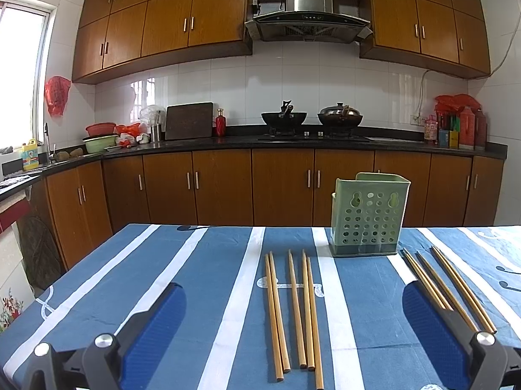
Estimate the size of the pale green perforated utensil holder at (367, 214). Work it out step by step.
True size ≈ 16.2 cm
Edges: (366, 256), (372, 172)
Apparent size = √((372 - 366)² + (256 - 172)²) = 84 px
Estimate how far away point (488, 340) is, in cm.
6.3
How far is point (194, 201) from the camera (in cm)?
164.9
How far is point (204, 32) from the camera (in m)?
1.464
